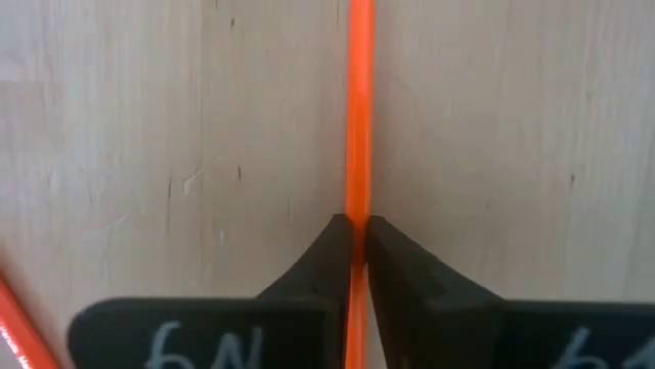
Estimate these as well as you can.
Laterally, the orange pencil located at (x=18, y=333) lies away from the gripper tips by 4.1in left.
